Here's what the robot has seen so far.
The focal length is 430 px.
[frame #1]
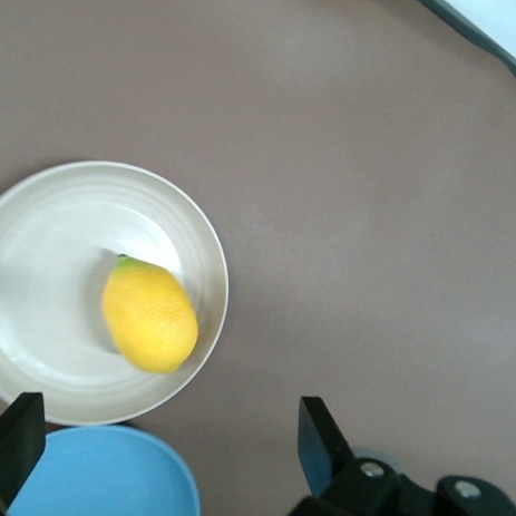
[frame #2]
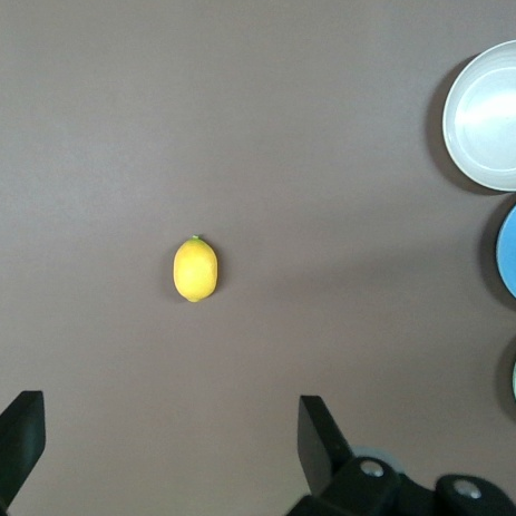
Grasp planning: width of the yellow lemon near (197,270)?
6.3 cm
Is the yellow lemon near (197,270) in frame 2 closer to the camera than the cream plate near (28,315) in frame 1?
no
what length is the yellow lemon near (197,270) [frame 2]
9.2 cm
